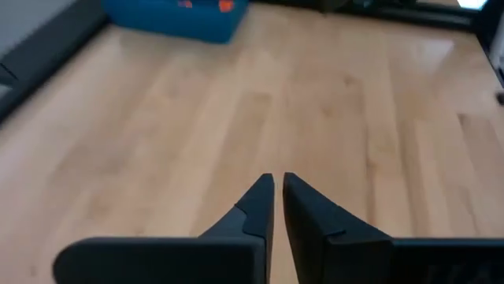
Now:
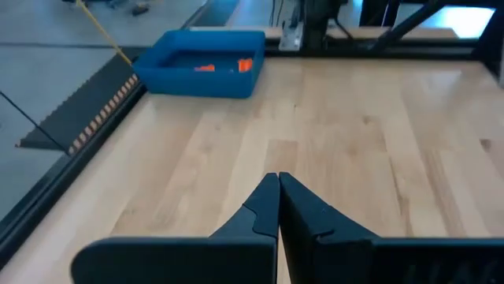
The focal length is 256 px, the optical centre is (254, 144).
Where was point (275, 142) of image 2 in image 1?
[247, 94]
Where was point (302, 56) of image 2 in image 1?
[290, 5]
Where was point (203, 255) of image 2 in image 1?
on the gripper
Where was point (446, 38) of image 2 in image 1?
[446, 4]
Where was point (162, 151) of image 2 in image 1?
[121, 90]
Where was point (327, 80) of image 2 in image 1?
[313, 34]
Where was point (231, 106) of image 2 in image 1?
[204, 50]
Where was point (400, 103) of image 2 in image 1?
[385, 68]
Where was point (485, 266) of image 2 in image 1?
on the gripper
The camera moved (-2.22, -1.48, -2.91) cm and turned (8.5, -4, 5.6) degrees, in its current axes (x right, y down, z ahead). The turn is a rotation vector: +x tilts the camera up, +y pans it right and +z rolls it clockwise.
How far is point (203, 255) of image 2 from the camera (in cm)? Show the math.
Match in image 1: it moves with the camera, so can't triangulate
Depth by eye ≈ 3.5 cm
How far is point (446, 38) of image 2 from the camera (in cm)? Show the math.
Match in image 1: (446, 4)
Lens distortion: small
Corrected for the turn = (446, 4) rotated by (-8.5, 4, -5.6) degrees = (447, 26)
Parallax in y = 26 − 38 = -12 px
Pixels from centre = 26 − 144 = -118 px
Depth = (focal length × move down − pixels from centre × move ahead) / parallax = (256 × (-1.48) − (-118) × (-2.91)) / (-12) = (-378.88 − 343.38) / (-12) = -722.26 / (-12) = 60.2 cm
